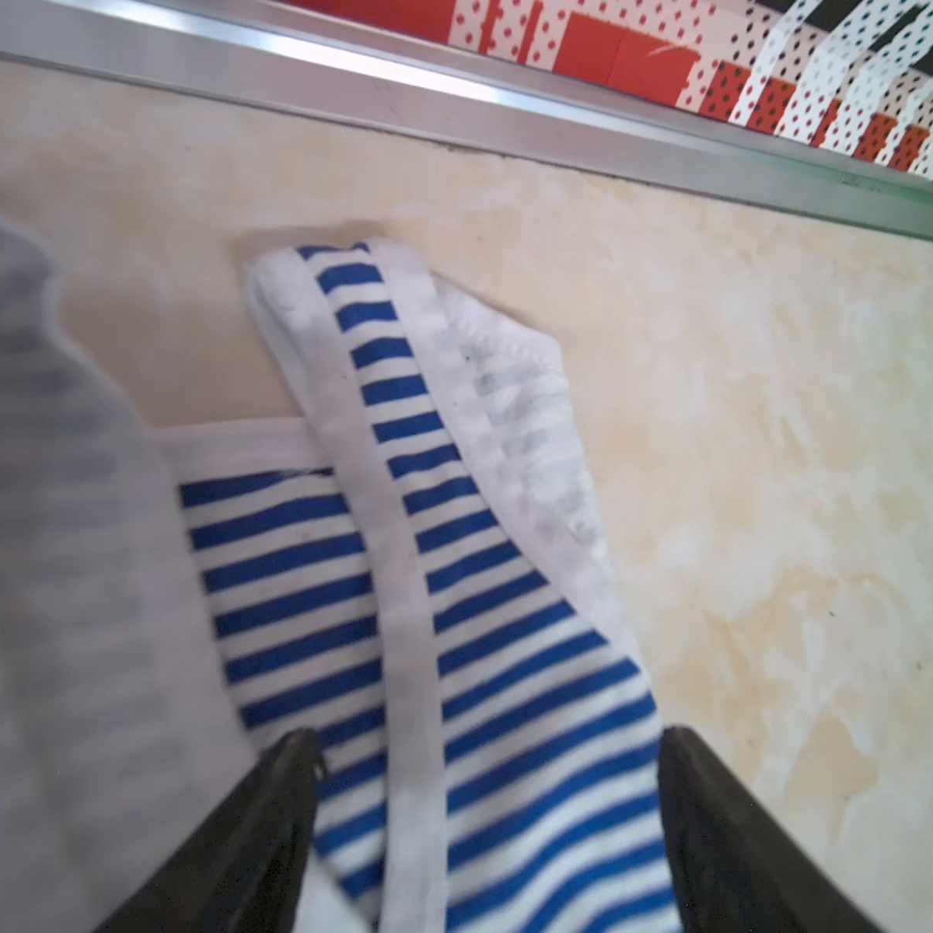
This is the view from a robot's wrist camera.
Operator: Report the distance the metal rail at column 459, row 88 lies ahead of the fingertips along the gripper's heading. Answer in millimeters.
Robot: ~175 mm.
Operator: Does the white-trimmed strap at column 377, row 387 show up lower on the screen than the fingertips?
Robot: No.
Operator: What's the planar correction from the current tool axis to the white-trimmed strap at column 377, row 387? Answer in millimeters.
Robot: 27 mm to the left, then 41 mm up.
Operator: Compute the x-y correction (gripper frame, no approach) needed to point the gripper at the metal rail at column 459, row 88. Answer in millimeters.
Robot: 7 mm to the left, then 117 mm up.
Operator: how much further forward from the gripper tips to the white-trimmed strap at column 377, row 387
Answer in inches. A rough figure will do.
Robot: ~3 in.
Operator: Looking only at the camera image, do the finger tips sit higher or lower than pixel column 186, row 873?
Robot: Higher.
